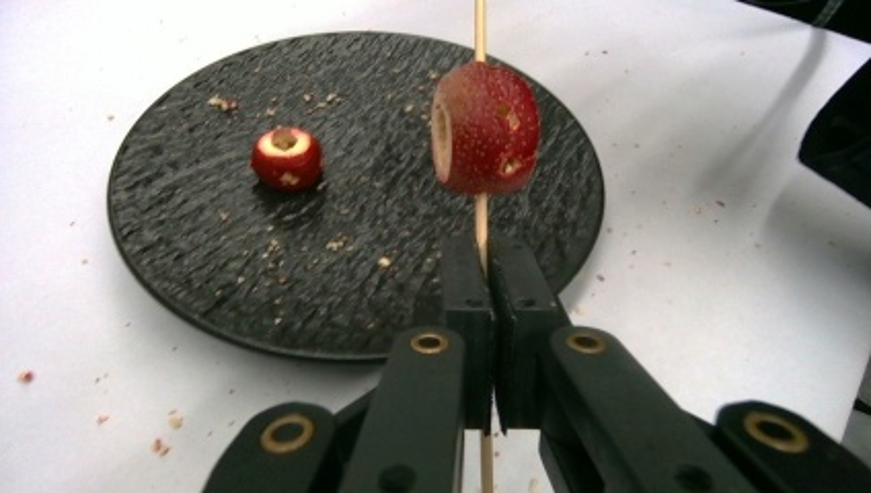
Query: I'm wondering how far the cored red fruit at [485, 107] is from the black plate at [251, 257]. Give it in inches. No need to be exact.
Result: approximately 5 in
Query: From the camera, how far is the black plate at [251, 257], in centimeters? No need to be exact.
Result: approximately 17 cm
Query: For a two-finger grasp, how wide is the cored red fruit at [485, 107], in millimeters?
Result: approximately 21 mm
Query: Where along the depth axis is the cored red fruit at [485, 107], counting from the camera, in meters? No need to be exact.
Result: approximately 0.08 m
